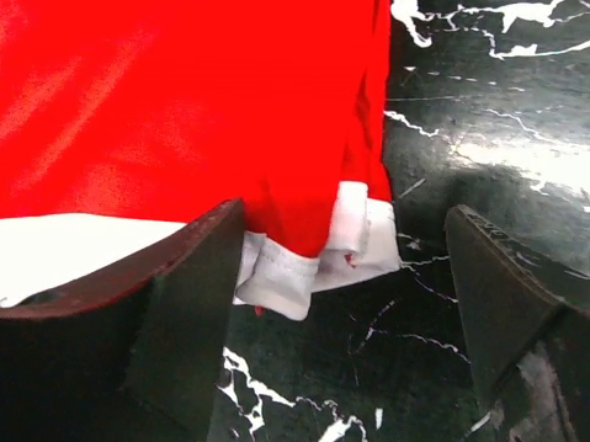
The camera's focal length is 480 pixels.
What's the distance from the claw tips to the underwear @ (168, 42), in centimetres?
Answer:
8.3 cm.
